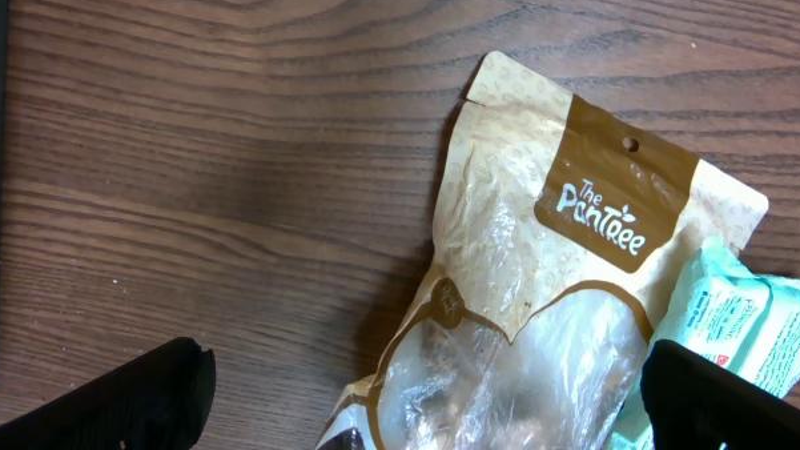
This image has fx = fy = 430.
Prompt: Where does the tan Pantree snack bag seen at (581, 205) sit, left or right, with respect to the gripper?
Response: right

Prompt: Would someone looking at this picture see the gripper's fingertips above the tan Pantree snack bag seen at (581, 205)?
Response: no

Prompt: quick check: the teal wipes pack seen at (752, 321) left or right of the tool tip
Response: right

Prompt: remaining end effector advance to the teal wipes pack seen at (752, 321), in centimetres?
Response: 7.2 centimetres

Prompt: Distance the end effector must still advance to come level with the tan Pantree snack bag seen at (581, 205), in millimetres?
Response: 94 millimetres

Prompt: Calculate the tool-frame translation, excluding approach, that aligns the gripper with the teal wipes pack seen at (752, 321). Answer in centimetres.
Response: 14.5 centimetres to the right, then 4.9 centimetres down

